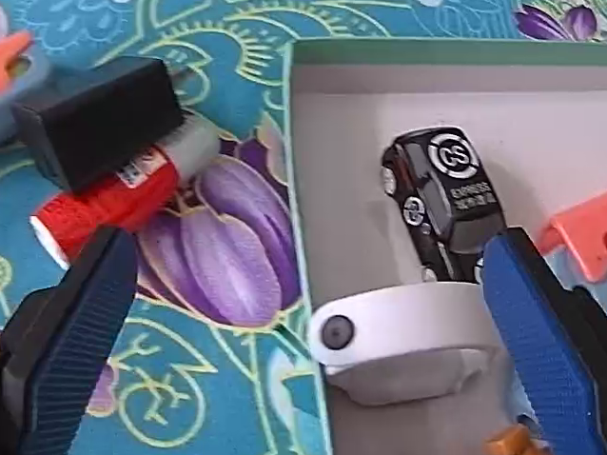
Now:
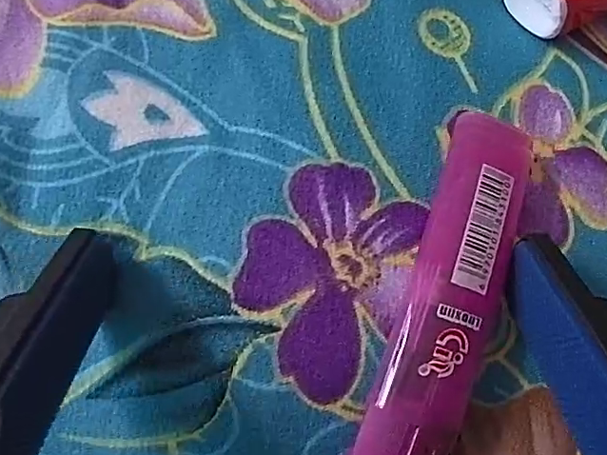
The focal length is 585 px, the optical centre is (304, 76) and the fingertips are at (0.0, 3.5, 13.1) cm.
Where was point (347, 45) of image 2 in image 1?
out of view
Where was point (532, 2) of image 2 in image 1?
[50, 246]
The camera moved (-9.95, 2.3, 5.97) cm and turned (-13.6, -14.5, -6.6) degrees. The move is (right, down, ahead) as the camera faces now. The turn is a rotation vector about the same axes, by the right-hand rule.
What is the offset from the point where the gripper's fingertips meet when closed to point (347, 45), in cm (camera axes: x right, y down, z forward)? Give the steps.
In image 1: out of view, so can't triangulate
Estimated depth ≈ 14.2 cm
Right of the camera = (x − centre x) × depth ÷ focal length = (347 − 304) × 14.2 ÷ 585 = 1.0 cm
Down from the camera = (y − centre y) × depth ÷ focal length = (45 − 76) × 14.2 ÷ 585 = -0.8 cm
Offset = (right, down, depth) − fingertips = (1.0, -0.8, 14.2) − (0.0, 3.5, 13.1) = (1.0, -4.3, 1.1) cm
Between the fingers? no
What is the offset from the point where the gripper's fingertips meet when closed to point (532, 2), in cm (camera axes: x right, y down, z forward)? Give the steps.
In image 1: (50, 246)
Lens distortion: too large to triangulate
Estimated depth ≈ 14.1 cm
Right of the camera ≈ 5.8 cm
Down from the camera ≈ -1.9 cm
Offset = (right, down, depth) − fingertips = (5.8, -1.9, 14.1) − (0.0, 3.5, 13.1) = (5.8, -5.4, 1.0) cm
Between the fingers? no
